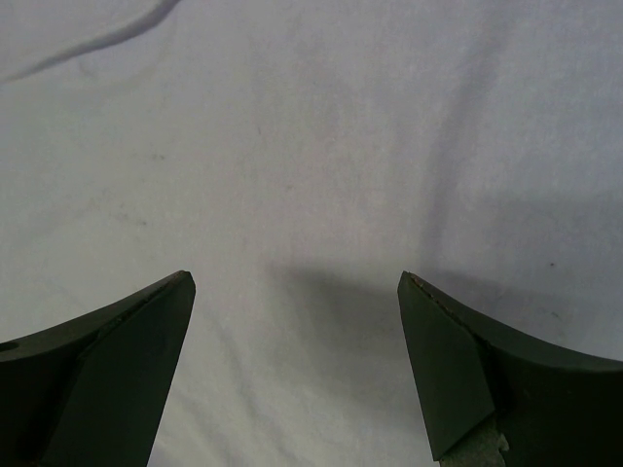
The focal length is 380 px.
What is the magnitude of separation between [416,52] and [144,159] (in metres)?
0.18

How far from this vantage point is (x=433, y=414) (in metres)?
0.11

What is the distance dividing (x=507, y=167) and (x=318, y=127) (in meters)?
0.09

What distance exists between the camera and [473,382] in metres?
0.08

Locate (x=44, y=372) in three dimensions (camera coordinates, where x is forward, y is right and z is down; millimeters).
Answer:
(66, -47, 23)

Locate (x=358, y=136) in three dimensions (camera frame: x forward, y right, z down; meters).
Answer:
(0.186, 0.023, -0.050)

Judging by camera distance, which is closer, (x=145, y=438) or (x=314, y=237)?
(x=145, y=438)

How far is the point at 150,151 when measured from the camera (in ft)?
0.80

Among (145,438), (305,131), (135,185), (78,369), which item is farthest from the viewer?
(135,185)

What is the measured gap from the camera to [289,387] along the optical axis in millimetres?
229

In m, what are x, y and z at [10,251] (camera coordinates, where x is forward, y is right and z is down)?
(0.330, -0.264, 0.011)

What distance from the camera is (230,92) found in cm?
21.1

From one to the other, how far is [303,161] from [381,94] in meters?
0.05

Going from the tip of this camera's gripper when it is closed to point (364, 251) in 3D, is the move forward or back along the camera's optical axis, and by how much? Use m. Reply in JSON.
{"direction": "forward", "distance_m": 0.046}

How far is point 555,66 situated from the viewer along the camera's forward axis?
149 millimetres

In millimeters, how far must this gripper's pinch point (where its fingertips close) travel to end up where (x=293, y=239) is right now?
64

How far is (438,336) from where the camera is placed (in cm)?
10.6

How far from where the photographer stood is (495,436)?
7.4 cm

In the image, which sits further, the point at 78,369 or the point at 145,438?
the point at 145,438

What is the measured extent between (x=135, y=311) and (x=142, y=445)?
3.9 centimetres

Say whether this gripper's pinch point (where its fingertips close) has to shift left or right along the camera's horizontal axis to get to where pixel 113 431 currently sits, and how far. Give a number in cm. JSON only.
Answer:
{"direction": "left", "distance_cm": 4.1}

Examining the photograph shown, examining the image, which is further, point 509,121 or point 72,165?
point 72,165

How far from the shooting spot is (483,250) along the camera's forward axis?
171 mm

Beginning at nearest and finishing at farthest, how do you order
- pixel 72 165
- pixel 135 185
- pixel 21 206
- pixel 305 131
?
pixel 305 131
pixel 135 185
pixel 72 165
pixel 21 206

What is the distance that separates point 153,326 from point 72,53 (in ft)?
0.79

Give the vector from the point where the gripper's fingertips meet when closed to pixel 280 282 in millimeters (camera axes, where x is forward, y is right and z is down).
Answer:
(70, -11, 8)

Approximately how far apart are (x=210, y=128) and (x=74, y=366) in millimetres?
171
